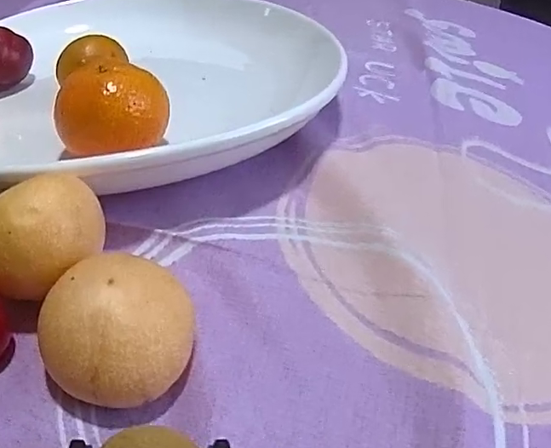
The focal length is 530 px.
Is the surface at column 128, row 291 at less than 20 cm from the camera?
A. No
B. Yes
B
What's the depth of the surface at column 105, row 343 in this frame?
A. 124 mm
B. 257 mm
A
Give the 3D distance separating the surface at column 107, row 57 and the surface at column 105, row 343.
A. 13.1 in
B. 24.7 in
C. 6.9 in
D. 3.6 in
C
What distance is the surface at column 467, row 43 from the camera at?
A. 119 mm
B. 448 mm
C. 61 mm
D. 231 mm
B
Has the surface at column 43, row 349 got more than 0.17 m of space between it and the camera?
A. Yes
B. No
B
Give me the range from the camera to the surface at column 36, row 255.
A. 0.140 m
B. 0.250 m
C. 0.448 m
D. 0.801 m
A
